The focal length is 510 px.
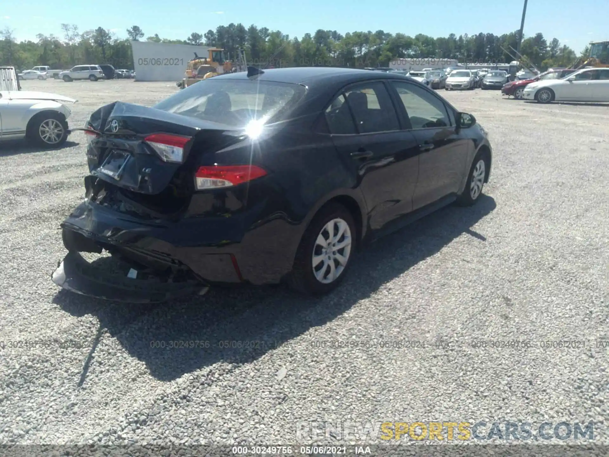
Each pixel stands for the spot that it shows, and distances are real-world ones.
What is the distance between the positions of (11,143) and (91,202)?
7929 millimetres

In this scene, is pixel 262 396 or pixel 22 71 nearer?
pixel 262 396

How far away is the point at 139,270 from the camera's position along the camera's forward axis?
11.2 feet

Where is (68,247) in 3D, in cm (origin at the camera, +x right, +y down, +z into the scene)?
(-175, 14, 381)

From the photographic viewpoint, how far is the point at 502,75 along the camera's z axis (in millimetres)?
34688

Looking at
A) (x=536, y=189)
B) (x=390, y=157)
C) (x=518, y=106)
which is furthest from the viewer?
(x=518, y=106)

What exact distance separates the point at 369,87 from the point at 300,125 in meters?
1.12

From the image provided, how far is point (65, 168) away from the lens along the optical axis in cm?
787

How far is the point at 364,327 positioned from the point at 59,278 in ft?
7.21

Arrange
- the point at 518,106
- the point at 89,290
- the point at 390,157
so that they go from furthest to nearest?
the point at 518,106 → the point at 390,157 → the point at 89,290

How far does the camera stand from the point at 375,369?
3.07m

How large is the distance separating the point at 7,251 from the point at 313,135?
9.96ft

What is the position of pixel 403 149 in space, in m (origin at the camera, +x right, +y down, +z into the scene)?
(0.87, -0.69, 4.51)

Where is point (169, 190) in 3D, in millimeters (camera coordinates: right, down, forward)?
(-848, -236, 3234)

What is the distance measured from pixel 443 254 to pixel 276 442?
2.83m

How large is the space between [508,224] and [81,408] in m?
4.66

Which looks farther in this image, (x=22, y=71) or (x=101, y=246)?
(x=22, y=71)

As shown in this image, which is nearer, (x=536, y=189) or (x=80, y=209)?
(x=80, y=209)

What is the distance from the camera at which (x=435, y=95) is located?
5371mm

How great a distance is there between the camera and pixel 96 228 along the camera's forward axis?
341cm

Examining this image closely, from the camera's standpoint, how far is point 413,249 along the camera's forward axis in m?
4.90

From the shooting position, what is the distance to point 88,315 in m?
3.57

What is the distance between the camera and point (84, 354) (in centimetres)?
314
